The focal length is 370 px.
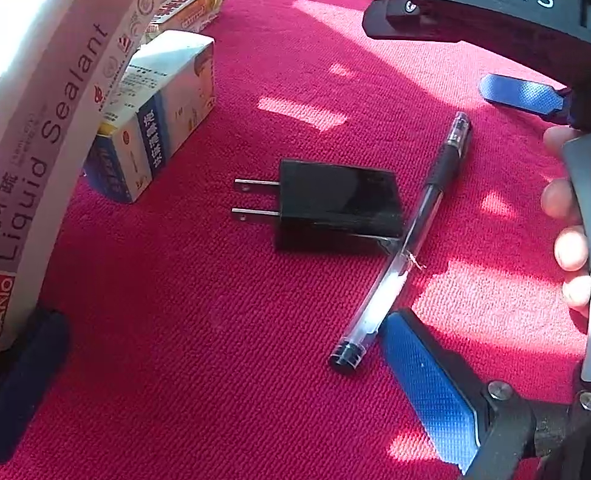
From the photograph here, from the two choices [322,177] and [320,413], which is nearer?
[320,413]

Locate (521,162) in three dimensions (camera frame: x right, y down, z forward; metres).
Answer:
(0.131, -0.039, 0.183)

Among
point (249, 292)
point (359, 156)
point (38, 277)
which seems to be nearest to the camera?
point (38, 277)

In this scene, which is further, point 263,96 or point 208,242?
point 263,96

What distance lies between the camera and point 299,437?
0.100 meters

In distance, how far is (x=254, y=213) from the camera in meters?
0.136

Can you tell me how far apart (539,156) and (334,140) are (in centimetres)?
13.5

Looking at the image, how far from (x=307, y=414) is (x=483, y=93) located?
0.216m

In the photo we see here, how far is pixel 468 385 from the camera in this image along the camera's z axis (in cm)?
7.9

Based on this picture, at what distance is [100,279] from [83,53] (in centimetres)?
7.4

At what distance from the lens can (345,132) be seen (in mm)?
171

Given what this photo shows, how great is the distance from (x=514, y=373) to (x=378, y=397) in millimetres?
58

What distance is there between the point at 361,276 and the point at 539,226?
4.15 inches

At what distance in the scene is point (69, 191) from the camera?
9.2 cm

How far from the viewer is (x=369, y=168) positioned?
145 mm

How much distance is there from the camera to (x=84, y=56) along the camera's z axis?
0.270 ft

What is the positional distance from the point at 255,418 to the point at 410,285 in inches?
2.78

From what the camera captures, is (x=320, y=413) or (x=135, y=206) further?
(x=135, y=206)

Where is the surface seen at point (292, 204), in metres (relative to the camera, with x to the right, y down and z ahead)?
(-0.001, -0.012, 0.128)

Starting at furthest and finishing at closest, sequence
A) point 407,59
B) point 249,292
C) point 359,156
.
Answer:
1. point 407,59
2. point 359,156
3. point 249,292

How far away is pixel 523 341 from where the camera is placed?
126mm

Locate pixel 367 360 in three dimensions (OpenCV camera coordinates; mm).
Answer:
(24, 39, 116)

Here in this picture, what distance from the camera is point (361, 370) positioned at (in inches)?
4.48
